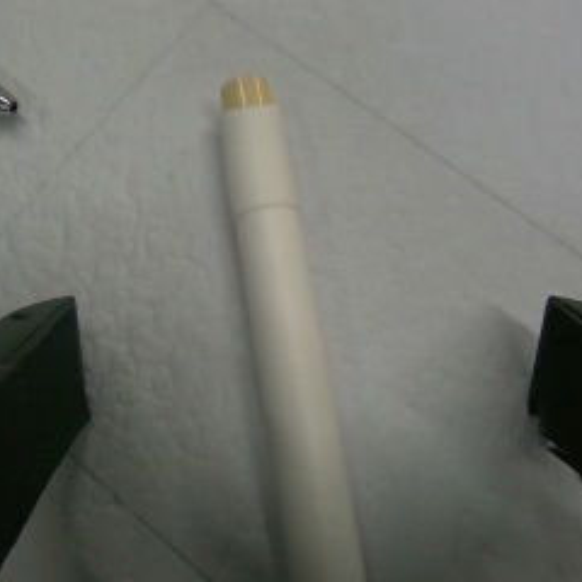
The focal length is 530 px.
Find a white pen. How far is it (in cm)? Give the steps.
Pixel: (284, 328)
Edges: (252, 337), (319, 325)
Apparent span = √((319 − 252)² + (337 − 325)²) = 68 px
True span ≈ 1.3 cm
Depth = focal length × true span / apparent span = 530 × 1.3 / 68 = 10.1 cm
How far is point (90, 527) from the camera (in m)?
0.099
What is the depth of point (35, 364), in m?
0.073
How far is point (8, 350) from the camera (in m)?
0.071
